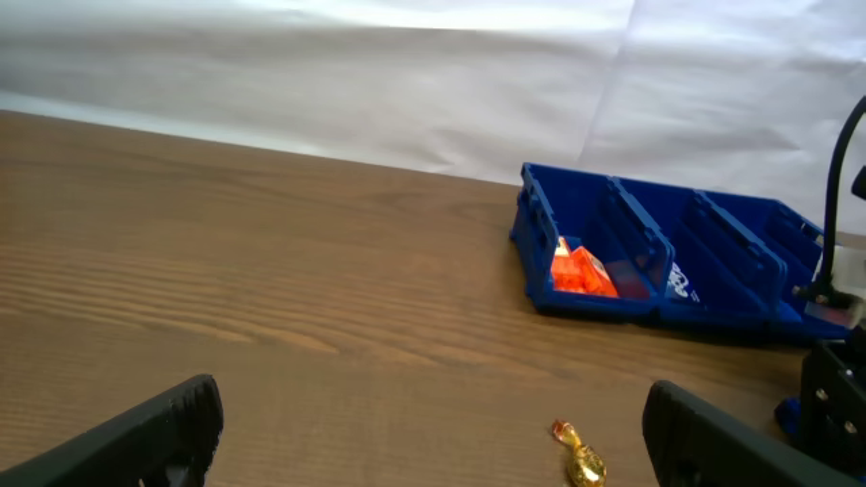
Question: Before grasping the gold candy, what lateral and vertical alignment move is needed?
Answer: right: 8.8 cm, down: 15.8 cm

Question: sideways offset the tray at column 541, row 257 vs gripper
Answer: right: 8.5 cm

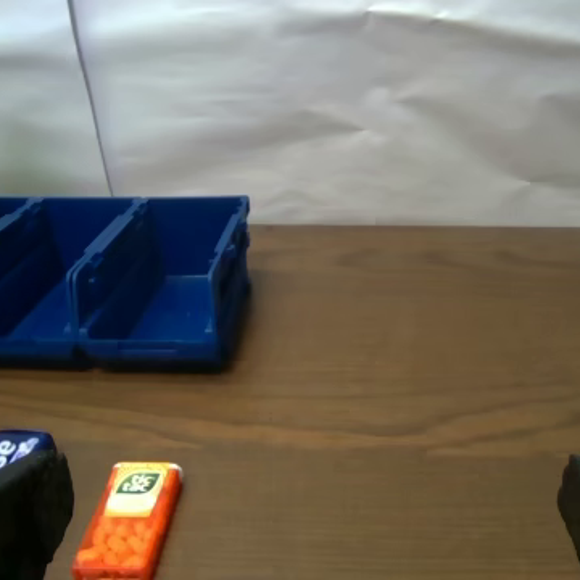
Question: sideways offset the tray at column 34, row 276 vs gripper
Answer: left: 25.7 cm

